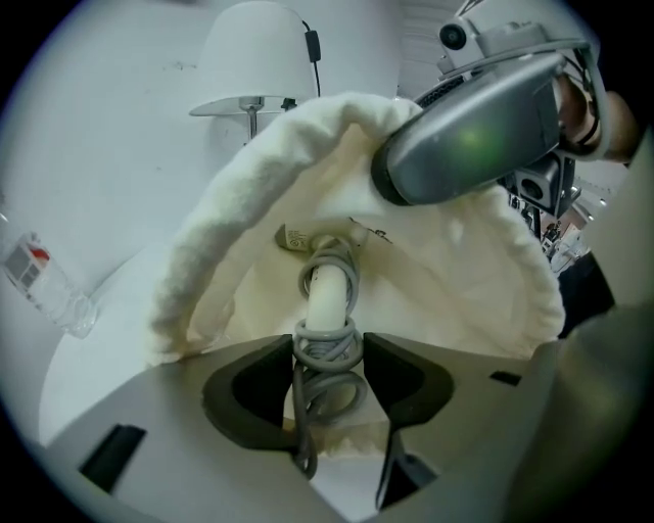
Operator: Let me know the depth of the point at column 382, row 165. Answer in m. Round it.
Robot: 0.05
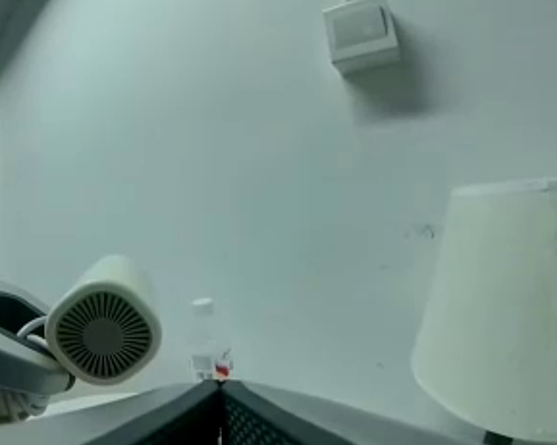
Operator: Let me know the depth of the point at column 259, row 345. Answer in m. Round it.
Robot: 0.49
